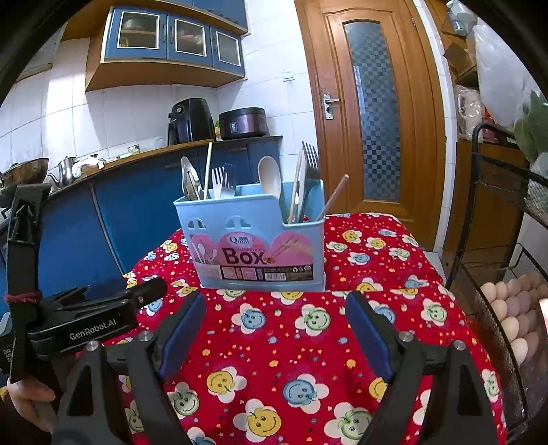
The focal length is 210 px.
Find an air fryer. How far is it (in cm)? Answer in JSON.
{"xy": [188, 119], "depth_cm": 90.6}
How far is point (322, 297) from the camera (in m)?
0.239
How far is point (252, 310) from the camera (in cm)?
24.3
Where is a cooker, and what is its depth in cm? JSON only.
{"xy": [243, 123], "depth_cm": 116.0}
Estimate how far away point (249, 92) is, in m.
1.318
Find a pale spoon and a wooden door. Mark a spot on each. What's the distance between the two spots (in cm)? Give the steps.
Pale spoon: pixel (270, 174), depth ≈ 26.4 cm
Wooden door: pixel (373, 113), depth ≈ 103.4 cm
Offset in the image plane ≈ 92.7 cm
Depth offset = 103.4 − 26.4 = 77.0 cm
Straight-line distance = √(offset in the image plane² + depth offset²) = √(92.7² + 77.0²) = 120.5 cm
